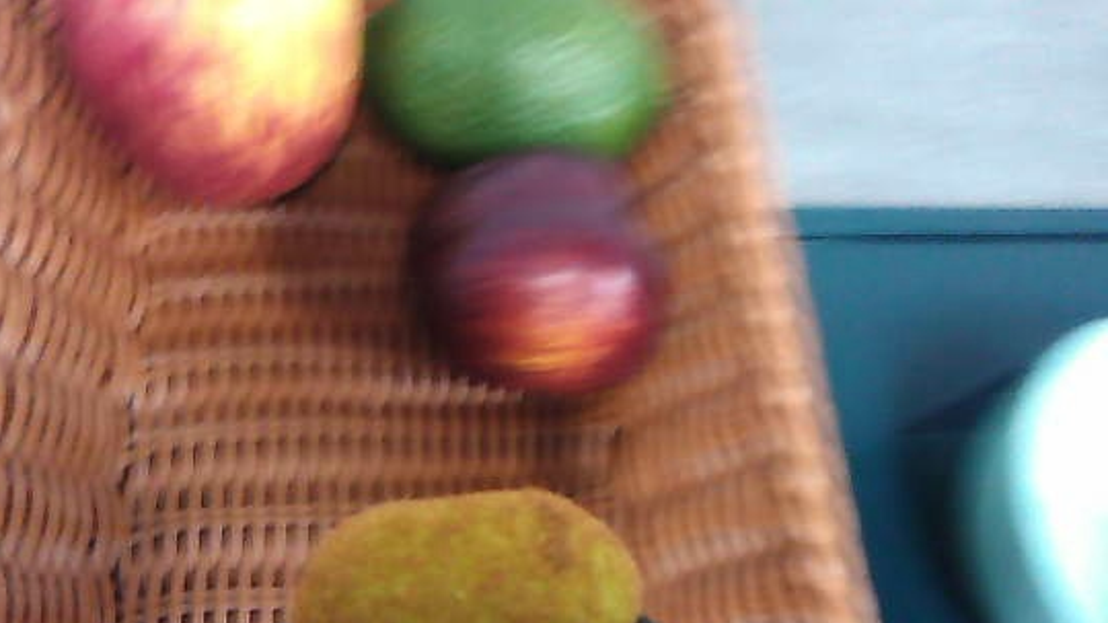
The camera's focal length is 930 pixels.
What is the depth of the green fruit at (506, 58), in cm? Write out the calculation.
Real size ~ 7.9 cm
Edges: (367, 66), (664, 51)
Size in pixels = sqrt((664 - 367)**2 + (66 - 51)**2) = 297 px
Distance from the camera = focal length * real size / size in pixels = 930 * 7.9 / 297 = 24.7 cm
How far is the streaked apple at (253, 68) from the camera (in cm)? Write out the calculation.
Real size ~ 6.7 cm
Edges: (75, 68), (360, 68)
Size in pixels = 360 - 75 = 285 px
Distance from the camera = focal length * real size / size in pixels = 930 * 6.7 / 285 = 21.9 cm
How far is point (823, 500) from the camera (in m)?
0.208
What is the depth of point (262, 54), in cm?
20.8
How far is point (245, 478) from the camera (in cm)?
23.7
